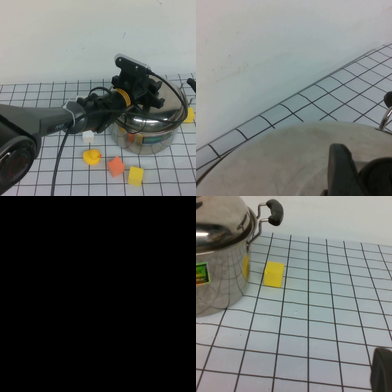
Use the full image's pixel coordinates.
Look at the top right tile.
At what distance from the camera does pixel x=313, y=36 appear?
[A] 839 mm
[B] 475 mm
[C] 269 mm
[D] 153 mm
[B] 475 mm

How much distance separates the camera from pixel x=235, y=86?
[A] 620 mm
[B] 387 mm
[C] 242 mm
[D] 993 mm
[B] 387 mm

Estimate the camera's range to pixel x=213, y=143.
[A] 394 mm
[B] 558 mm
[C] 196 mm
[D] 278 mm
[A] 394 mm

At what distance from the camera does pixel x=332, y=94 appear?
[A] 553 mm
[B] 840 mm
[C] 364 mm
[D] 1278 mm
[A] 553 mm

